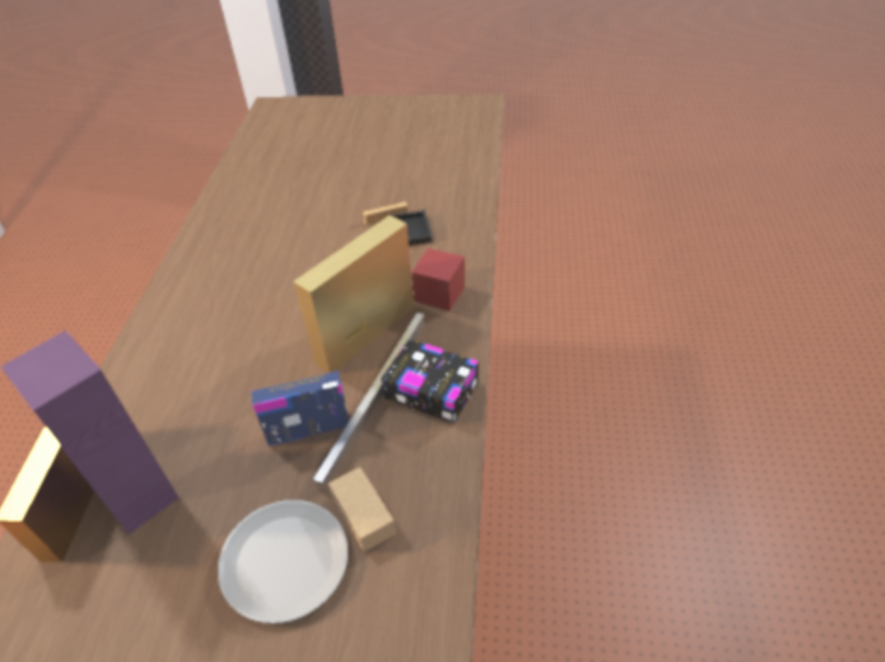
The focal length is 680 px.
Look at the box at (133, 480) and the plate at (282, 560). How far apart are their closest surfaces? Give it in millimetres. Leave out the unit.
92
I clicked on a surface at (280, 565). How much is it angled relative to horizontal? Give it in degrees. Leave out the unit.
0
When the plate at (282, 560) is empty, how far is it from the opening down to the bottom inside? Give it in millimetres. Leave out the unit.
8
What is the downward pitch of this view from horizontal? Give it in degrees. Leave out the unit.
45
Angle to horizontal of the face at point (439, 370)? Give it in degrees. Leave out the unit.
0
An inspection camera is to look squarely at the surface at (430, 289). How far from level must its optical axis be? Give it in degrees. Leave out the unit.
0
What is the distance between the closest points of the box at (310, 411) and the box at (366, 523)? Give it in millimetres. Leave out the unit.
84
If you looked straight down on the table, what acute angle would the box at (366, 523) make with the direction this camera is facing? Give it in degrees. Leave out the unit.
29
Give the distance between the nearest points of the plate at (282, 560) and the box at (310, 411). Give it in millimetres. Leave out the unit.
90
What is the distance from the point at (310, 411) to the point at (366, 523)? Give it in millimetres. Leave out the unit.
162
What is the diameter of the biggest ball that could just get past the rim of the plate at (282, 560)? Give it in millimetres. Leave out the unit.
135
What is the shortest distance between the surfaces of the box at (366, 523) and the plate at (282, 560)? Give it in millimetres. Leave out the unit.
9
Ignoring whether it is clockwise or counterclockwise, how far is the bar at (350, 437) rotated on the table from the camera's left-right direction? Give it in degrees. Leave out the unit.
68
